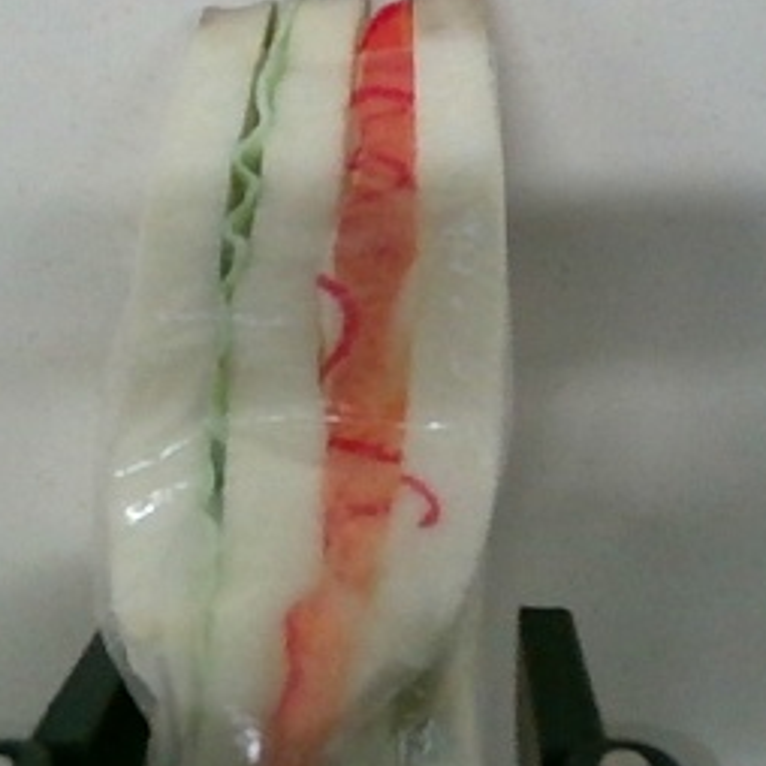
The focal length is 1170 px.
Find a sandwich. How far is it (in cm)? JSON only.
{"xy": [321, 453], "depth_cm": 13.4}
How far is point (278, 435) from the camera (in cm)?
13.6
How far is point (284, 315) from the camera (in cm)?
14.3
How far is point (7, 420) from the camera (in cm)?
20.2
